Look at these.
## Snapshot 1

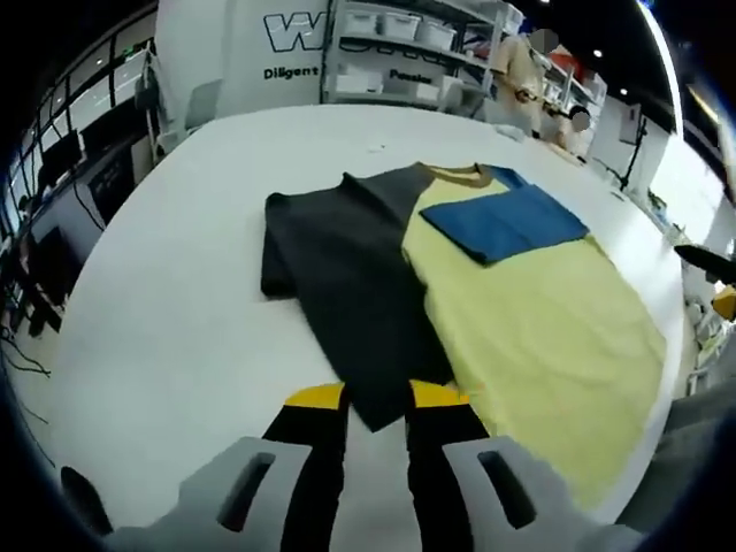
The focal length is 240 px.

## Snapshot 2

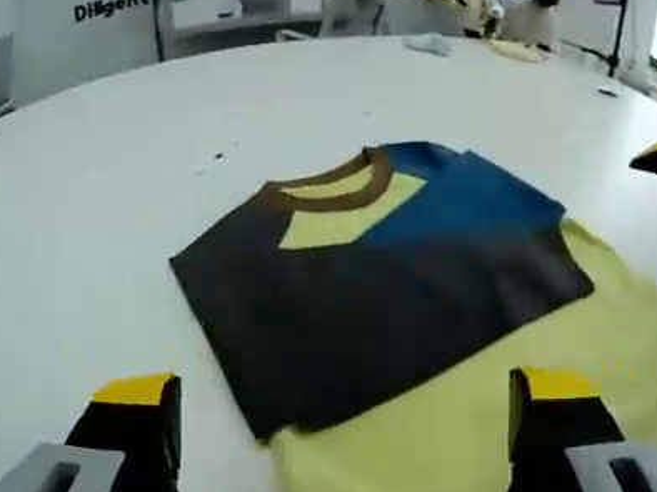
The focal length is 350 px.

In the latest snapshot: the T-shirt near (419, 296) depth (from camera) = 23.6 cm
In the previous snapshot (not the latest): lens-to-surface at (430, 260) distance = 18.8 cm
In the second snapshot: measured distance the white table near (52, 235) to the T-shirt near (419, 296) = 33.9 cm
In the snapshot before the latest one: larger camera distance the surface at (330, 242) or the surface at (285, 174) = the surface at (285, 174)
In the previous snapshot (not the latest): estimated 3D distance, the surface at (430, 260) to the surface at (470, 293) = 4.1 cm
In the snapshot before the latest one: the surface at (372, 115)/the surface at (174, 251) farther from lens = the surface at (372, 115)
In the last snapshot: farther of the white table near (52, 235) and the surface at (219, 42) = the surface at (219, 42)
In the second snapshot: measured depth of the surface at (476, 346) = 20.9 cm
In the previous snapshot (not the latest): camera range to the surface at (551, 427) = 10.3 cm
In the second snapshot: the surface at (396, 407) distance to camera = 18.1 cm
